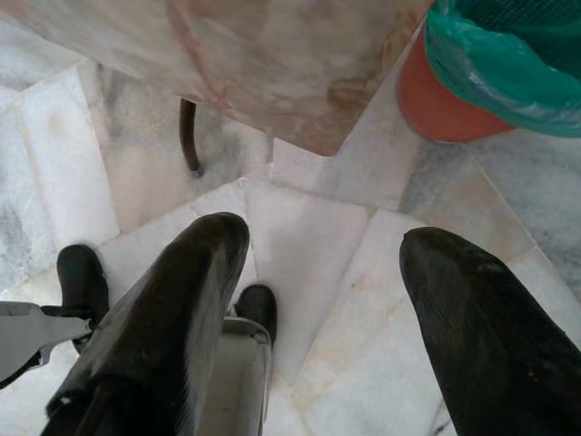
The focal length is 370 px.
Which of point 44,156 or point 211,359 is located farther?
point 44,156

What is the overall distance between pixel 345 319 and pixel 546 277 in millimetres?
364

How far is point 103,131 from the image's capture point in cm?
64.6

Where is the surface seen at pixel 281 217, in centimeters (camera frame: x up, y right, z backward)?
(-0.7, -1.3, -64.1)

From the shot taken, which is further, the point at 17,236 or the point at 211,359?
the point at 17,236

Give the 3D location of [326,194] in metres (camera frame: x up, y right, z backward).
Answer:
(0.033, 0.065, -0.643)

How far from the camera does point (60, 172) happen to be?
644 millimetres

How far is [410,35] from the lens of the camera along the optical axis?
171mm

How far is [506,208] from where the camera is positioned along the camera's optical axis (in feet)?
2.111

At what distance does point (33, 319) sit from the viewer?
46.9 centimetres

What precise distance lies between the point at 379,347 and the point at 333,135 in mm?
442

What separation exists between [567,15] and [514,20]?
0.213 feet

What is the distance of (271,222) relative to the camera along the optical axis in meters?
0.641

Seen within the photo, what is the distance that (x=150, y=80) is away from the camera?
1.246ft

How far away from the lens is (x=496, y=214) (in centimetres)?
64.3

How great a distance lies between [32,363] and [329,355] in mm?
433

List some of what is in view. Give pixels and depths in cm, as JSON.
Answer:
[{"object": "green liner", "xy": [489, 64], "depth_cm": 37.4}]

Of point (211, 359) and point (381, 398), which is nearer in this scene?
point (211, 359)
